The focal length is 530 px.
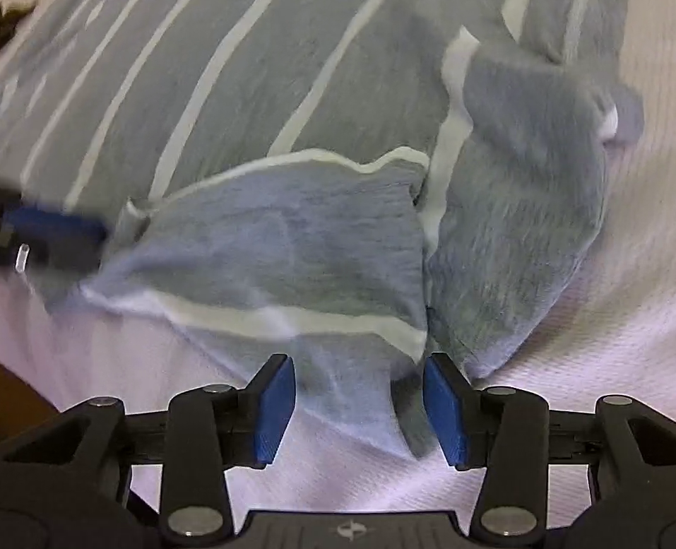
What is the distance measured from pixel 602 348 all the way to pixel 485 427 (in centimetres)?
5.9

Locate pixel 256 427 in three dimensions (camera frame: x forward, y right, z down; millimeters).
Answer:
(95, -16, 29)

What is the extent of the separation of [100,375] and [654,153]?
242mm

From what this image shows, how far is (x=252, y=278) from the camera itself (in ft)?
0.62

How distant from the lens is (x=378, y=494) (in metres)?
0.15

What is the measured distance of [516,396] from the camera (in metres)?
0.09

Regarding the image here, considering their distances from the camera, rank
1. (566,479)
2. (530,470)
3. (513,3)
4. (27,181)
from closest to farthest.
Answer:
1. (530,470)
2. (566,479)
3. (513,3)
4. (27,181)

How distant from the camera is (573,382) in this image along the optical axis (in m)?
0.13

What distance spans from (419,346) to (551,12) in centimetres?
14.1

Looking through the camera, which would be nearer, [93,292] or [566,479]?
[566,479]

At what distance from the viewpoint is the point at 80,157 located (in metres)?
0.29

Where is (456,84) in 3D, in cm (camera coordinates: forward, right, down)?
(17.8, 4.3, -6.9)

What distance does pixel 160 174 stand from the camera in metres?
0.25

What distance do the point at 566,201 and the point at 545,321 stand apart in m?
0.04

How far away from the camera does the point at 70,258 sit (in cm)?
23.0

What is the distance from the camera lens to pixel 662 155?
142 mm

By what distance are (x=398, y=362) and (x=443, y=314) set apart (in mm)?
20

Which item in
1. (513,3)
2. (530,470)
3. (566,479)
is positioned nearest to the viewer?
(530,470)

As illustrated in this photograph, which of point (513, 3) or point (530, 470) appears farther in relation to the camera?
point (513, 3)

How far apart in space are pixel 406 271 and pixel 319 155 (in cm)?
5.8

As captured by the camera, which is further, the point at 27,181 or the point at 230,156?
the point at 27,181

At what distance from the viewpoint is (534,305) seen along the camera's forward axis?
138 millimetres

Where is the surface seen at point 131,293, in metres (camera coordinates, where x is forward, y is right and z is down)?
(0.217, -0.091, 0.009)
